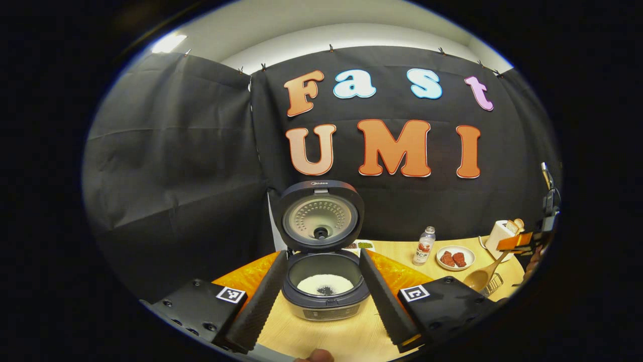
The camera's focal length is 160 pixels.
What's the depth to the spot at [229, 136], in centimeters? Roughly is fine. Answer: 82
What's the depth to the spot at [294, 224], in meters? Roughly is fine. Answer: 0.44
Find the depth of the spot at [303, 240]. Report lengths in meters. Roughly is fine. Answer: 0.45
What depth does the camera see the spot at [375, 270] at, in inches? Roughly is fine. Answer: 4
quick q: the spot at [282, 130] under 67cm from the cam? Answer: no
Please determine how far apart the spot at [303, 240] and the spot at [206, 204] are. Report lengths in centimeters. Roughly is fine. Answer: 54
